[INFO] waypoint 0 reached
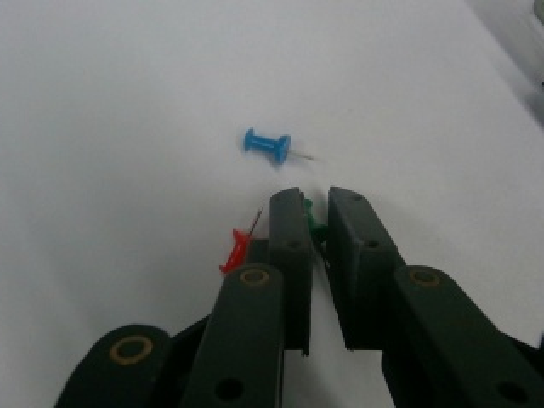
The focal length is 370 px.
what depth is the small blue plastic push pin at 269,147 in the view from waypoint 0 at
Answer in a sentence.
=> The camera is separated from the small blue plastic push pin at 269,147 in the view from waypoint 0 by 0.113 meters.
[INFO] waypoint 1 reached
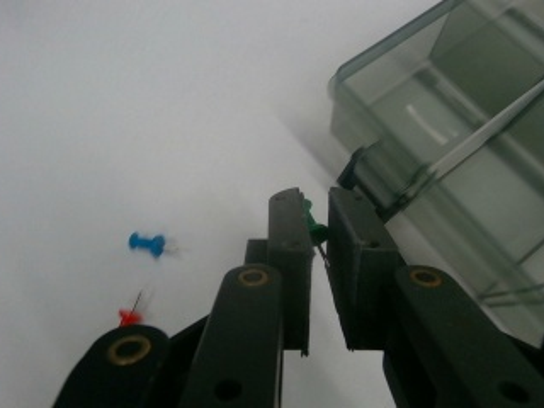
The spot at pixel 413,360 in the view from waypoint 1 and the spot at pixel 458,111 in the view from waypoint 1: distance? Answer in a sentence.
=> The actual distance between the spot at pixel 413,360 in the view from waypoint 1 and the spot at pixel 458,111 in the view from waypoint 1 is close to 0.142 meters.
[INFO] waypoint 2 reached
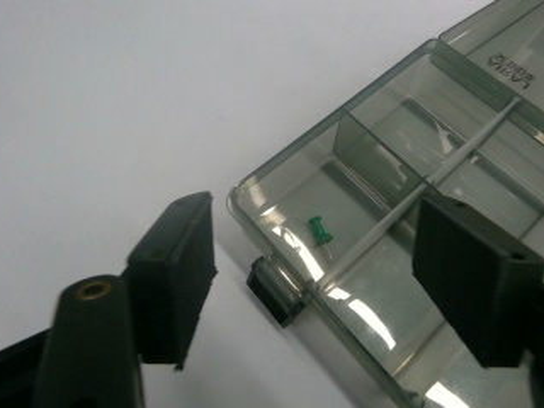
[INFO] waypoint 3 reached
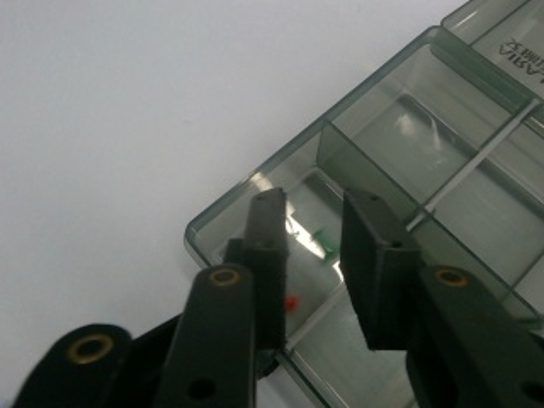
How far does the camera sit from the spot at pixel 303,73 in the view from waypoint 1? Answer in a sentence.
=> From where the picture was taken, the spot at pixel 303,73 in the view from waypoint 1 is about 0.182 meters away.
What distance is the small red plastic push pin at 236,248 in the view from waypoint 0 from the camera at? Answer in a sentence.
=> The distance from the camera to the small red plastic push pin at 236,248 in the view from waypoint 0 is 0.111 meters.
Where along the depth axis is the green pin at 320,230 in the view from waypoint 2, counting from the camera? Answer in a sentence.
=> Relative to the camera, the green pin at 320,230 in the view from waypoint 2 sits at a depth of 0.178 meters.
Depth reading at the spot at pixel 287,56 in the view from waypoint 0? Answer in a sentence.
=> The range from the camera to the spot at pixel 287,56 in the view from waypoint 0 is 0.119 meters.
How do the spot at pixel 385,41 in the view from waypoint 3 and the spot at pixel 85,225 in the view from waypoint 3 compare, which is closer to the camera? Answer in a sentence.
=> Between the spot at pixel 385,41 in the view from waypoint 3 and the spot at pixel 85,225 in the view from waypoint 3, the one that comes first in depth is the spot at pixel 85,225 in the view from waypoint 3.
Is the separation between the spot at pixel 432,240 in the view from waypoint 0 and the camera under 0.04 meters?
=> no
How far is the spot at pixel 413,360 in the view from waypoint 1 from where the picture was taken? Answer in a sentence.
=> Judging by eye, the spot at pixel 413,360 in the view from waypoint 1 is 0.063 meters from the camera.
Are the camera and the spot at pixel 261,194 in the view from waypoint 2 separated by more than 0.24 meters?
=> no
